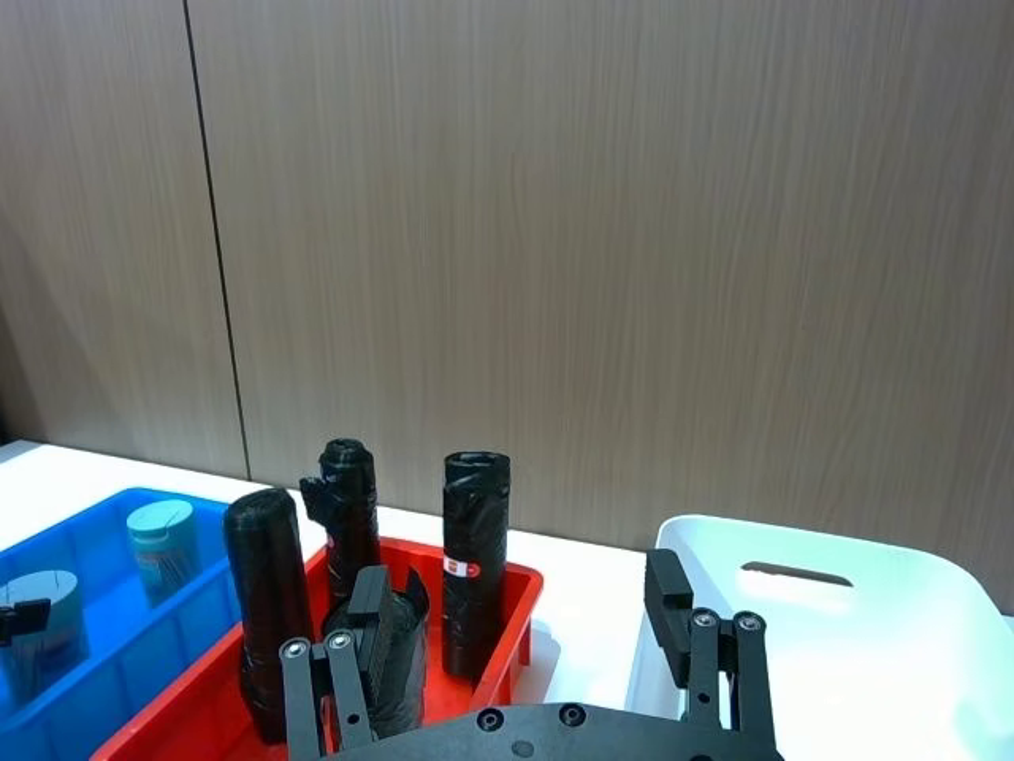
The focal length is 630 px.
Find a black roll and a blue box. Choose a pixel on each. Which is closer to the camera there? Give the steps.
Black roll: at (259, 523), depth ≈ 35.2 cm
Blue box: at (143, 646), depth ≈ 39.8 cm
Comparison: 35.2 < 39.8
Closer to the camera: black roll
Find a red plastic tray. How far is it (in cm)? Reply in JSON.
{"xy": [198, 720], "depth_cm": 36.2}
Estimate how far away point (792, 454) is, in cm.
53.8
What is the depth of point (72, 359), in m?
0.768
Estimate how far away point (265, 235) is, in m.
0.639
